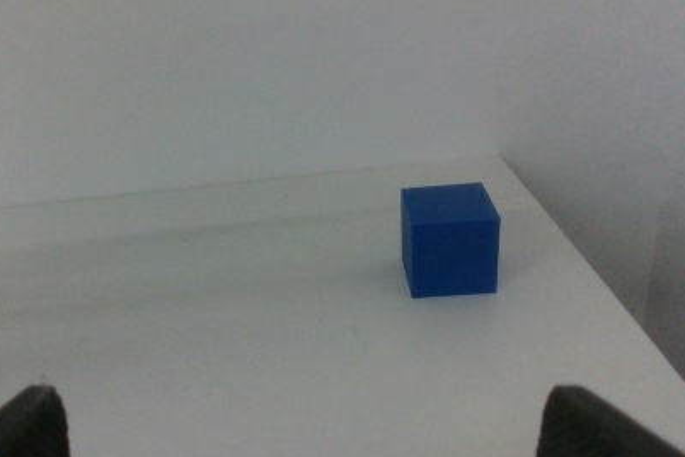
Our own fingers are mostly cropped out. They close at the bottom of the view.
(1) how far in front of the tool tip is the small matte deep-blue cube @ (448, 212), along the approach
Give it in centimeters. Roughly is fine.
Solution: 33
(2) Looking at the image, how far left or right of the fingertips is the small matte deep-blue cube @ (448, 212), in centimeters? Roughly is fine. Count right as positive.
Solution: 10
